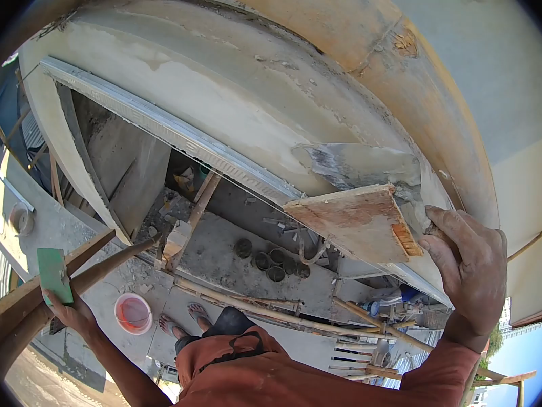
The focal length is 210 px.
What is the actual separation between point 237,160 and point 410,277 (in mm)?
495

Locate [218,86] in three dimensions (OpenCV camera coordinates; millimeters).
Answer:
(-49, -110, 169)

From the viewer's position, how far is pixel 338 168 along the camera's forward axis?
21.5 cm

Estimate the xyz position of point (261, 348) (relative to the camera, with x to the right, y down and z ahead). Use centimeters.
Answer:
(-2.6, 34.6, 41.4)

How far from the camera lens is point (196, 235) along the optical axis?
2.349 meters

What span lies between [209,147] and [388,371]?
2.527 m

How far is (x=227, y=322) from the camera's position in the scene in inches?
28.62

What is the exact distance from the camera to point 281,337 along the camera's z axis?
53.81 inches

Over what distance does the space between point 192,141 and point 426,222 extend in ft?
0.895

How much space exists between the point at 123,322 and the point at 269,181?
3.966 feet

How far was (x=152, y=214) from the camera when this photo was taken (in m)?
2.063

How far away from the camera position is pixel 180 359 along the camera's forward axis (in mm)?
418

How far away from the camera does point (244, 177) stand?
10.28 inches

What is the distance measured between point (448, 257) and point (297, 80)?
0.869 feet

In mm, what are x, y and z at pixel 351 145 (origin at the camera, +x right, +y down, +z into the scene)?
(78, -57, 188)

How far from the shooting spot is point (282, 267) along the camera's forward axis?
8.228ft

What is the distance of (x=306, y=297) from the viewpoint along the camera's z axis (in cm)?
274.8
